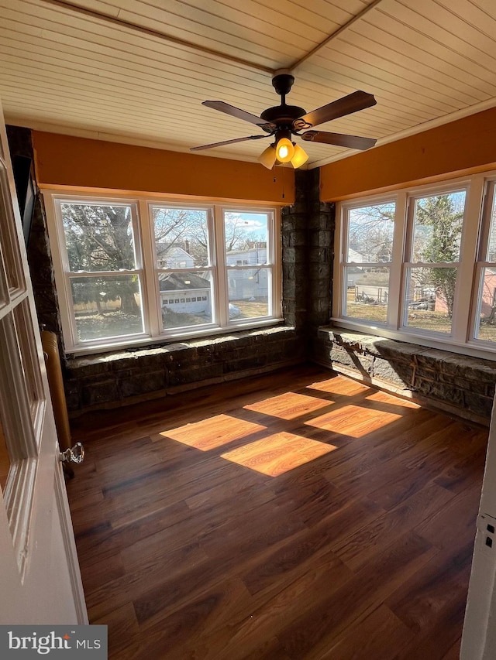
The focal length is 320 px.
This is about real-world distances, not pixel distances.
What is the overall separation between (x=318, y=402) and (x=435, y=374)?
1.16 metres

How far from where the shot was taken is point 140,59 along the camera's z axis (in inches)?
72.7

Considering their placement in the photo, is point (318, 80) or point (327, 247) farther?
point (327, 247)

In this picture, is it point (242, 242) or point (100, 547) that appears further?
point (242, 242)

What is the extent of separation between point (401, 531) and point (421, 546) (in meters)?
0.12

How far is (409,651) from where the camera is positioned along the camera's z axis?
1279 millimetres

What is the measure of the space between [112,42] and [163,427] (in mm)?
2769

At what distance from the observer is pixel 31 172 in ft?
8.68

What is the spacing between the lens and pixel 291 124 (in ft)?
6.62

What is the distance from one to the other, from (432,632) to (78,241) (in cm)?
373

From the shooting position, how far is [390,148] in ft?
10.5

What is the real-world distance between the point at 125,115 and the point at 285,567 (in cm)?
329

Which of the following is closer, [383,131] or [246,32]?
[246,32]

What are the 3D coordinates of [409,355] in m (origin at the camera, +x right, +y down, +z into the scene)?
(1.66, 0.26, 3.27)

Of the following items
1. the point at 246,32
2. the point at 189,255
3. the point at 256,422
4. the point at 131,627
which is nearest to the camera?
the point at 131,627

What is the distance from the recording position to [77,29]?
1602 mm

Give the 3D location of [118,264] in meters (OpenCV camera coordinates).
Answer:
(-1.37, -0.69, 3.36)

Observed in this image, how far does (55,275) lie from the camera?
9.94 feet

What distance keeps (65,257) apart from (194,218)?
1.44 metres

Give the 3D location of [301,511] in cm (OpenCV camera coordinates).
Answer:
(33, 112, 197)

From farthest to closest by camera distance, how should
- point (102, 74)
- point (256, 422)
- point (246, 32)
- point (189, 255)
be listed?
point (189, 255) → point (256, 422) → point (102, 74) → point (246, 32)

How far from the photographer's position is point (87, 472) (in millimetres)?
2389

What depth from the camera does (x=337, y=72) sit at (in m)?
2.03
